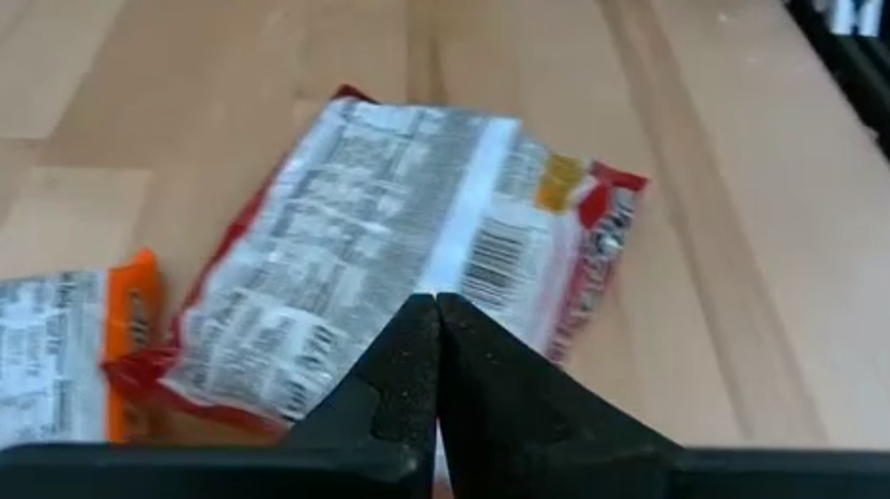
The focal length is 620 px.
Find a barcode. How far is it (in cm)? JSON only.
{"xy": [496, 253], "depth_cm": 17.5}
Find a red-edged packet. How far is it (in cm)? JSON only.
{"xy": [416, 201], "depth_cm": 18.6}
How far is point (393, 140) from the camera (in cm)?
20.5
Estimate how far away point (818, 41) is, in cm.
29.8
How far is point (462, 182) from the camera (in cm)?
19.1
